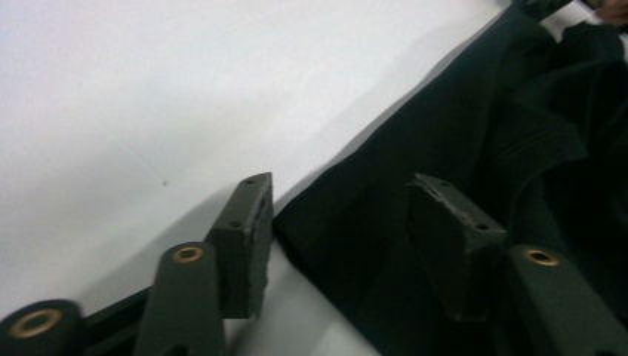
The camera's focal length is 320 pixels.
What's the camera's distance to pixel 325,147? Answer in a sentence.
From where the picture was taken, pixel 325,147 is about 0.142 m away.
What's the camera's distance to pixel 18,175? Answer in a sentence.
From where the picture was taken, pixel 18,175 is about 0.093 m away.
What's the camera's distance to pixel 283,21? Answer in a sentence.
From where the picture was taken, pixel 283,21 is about 0.179 m away.
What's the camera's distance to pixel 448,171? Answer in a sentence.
From where the picture was taken, pixel 448,171 is about 0.125 m away.
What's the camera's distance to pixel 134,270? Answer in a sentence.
From where the picture was taken, pixel 134,270 is about 0.091 m away.
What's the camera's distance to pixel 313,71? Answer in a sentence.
From where the picture was taken, pixel 313,71 is about 0.166 m away.
